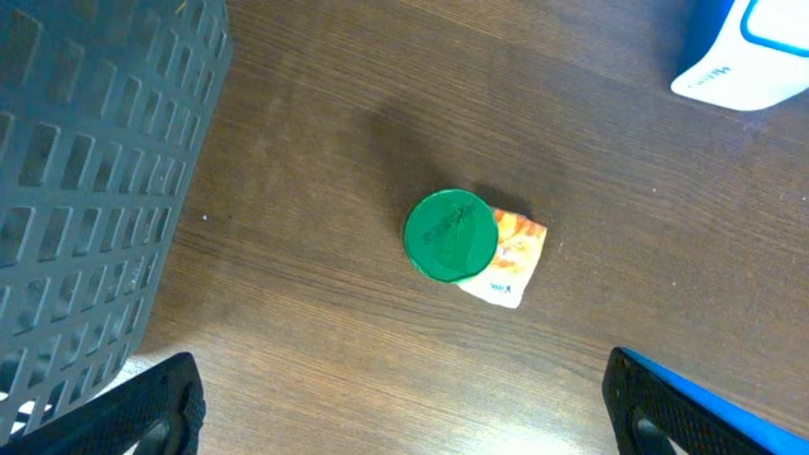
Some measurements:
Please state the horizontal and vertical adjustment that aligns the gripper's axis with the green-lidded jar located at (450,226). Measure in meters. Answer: right by 0.031 meters and down by 0.053 meters
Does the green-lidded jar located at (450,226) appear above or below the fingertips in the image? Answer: above
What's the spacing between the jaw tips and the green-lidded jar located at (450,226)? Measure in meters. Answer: around 0.197 meters
